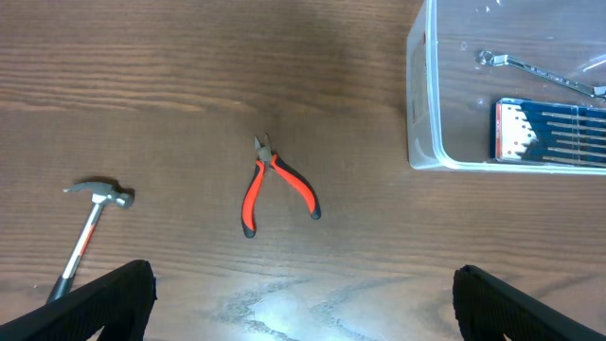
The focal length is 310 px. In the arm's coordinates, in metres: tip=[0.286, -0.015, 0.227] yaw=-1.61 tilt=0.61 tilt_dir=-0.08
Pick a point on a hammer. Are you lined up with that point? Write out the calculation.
Hammer: at (106, 194)
Going straight down, the gripper lands at: (298, 236)
Gap right in the image ≈ -0.201 m
Gap up in the image ≈ 0.042 m
Image right, in the arm's axes = (cos(yaw), sin(yaw)) = (cos(-1.61), sin(-1.61)) = (-0.039, -0.999)
Image up, in the arm's axes = (-sin(yaw), cos(yaw)) = (0.999, -0.039)
Move = gap right * image right + gap up * image up = -0.201 * (-0.039, -0.999) + 0.042 * (0.999, -0.039) = (0.050, 0.199) m
New position = tip + move = (0.286, -0.015) + (0.050, 0.199) = (0.336, 0.184) m
Length of the move = sqrt(0.050^2 + 0.199^2) = 0.205 m
Lined up (within 0.02 m)? 0.205 >= 0.02, so no
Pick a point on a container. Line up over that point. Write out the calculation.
Container: at (545, 31)
Going straight down, the gripper lands at: (298, 236)
Gap right in the image ≈ 0.295 m
Gap up in the image ≈ 0.242 m
Image right, in the arm's axes = (cos(yaw), sin(yaw)) = (cos(-1.61), sin(-1.61)) = (-0.039, -0.999)
Image up, in the arm's axes = (-sin(yaw), cos(yaw)) = (0.999, -0.039)
Move = gap right * image right + gap up * image up = 0.295 * (-0.039, -0.999) + 0.242 * (0.999, -0.039) = (0.230, -0.304) m
New position = tip + move = (0.286, -0.015) + (0.230, -0.304) = (0.516, -0.319) m
Length of the move = sqrt(0.230^2 + (-0.304)^2) = 0.381 m
Lined up before moving (within 0.02 m)? 0.381 >= 0.02, so no
